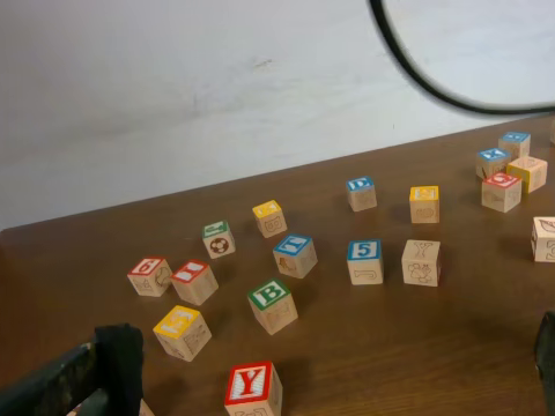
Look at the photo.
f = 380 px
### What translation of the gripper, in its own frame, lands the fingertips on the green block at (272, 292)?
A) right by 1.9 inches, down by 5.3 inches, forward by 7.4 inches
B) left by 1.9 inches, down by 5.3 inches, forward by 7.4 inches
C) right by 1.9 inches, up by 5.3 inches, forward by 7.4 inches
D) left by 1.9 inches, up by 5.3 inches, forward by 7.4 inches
B) left by 1.9 inches, down by 5.3 inches, forward by 7.4 inches

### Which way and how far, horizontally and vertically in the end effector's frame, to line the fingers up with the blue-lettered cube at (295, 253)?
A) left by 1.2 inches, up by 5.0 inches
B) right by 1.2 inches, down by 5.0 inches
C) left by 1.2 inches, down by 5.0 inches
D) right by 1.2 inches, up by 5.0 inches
C) left by 1.2 inches, down by 5.0 inches

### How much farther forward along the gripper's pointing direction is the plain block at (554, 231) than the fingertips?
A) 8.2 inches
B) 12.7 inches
A) 8.2 inches

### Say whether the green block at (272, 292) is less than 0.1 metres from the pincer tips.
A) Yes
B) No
B) No

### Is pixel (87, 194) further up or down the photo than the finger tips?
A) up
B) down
A) up

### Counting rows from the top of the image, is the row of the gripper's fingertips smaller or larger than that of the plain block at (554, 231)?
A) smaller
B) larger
B) larger

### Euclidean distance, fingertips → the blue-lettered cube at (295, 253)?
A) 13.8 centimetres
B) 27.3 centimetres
B) 27.3 centimetres

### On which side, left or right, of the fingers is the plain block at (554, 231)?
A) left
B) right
B) right

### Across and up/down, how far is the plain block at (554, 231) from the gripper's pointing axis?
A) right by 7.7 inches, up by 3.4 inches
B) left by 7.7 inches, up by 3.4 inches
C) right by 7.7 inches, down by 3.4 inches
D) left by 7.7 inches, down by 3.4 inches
C) right by 7.7 inches, down by 3.4 inches

